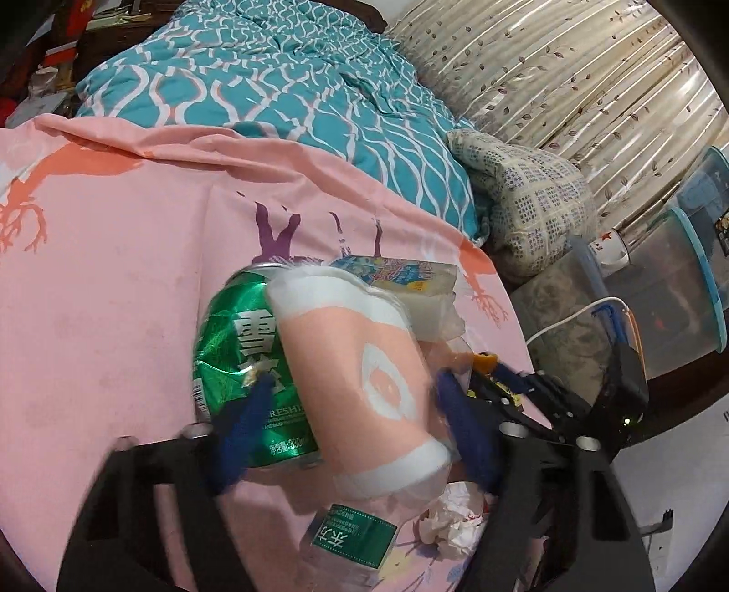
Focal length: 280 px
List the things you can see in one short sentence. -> There is a pink and white cup, a shiny green drink container, a clear bottle with a green label, a crumpled white tissue, a small box, a pink cloth, teal patterned bedding, a cushion, a curtain and plastic tubs.
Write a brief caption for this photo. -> Gripper over a cup and drink containers on pink cloth
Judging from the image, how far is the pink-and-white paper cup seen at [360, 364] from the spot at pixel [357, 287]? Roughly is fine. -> Looks like 4 cm.
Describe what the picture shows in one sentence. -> A dark gripper reaches towards a pink and white cup that sits among a green drink container, a clear bottle and other items on a pink printed cloth, with teal patterned bedding and a curtain behind.
